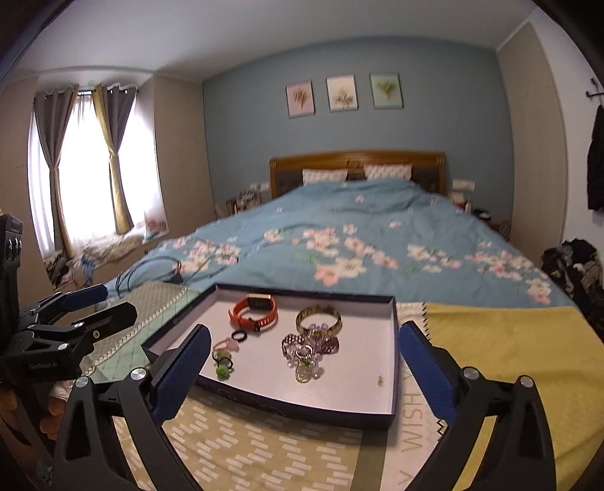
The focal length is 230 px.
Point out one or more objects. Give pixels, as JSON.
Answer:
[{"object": "plain yellow cloth", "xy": [510, 339]}]

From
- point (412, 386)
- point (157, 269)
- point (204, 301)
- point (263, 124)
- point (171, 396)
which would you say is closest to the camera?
point (171, 396)

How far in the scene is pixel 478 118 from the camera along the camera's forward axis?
4.842 ft

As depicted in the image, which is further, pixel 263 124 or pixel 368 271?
pixel 263 124

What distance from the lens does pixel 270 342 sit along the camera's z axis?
11.23 inches

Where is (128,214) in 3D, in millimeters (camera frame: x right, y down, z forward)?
(-1918, -515, 1968)

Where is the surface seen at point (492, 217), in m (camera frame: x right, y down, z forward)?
(1.989, -0.460, 1.810)

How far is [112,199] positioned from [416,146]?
3.184 meters

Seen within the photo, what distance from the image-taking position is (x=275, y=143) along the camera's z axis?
2335 millimetres

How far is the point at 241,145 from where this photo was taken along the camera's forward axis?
8.137ft

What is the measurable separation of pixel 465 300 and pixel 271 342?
17.00 inches

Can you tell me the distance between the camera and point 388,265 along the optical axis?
0.637m

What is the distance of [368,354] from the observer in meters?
0.249

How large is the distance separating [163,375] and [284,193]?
2.454 metres

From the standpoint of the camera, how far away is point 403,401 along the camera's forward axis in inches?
7.09

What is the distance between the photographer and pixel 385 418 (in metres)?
0.144

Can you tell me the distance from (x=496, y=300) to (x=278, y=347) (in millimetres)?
510
